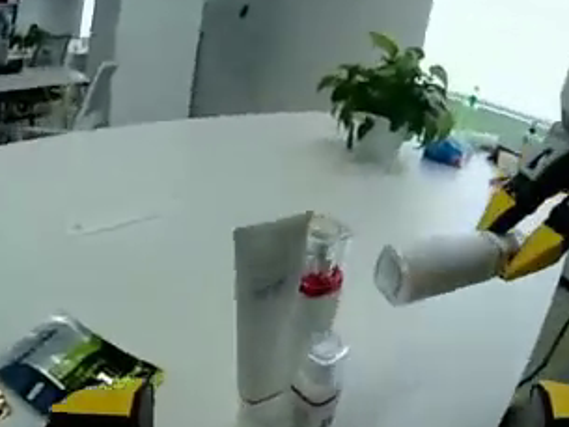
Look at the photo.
Where along the depth axis is the spot at pixel [513, 366], counting from the camera, in inches?
14.8 inches
Tell me how far into the scene the red collar @ [323, 278] sits, measured from the camera. (Unit: inches)
11.5 inches
Is the potted plant @ [387, 96] more in the foreground than the spot at pixel [245, 411]? Return a boolean.
false
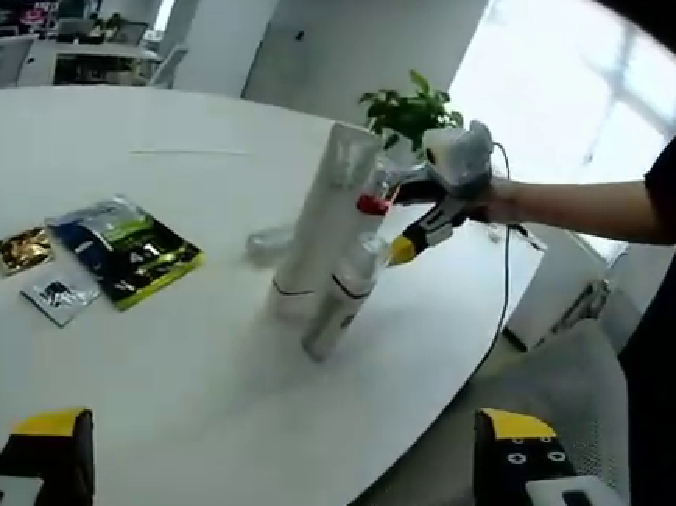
Where along the depth axis is the spot at pixel [309, 3], counting from the camera, in inches?
113.9 inches
Tell me how far into the scene the plant @ [411, 109] sits, measured from the camera. (Unit: inches)
39.5 inches
Is the tall white tube @ [326, 214] more in the foreground than the spot at pixel [491, 438]? Return a boolean.
false
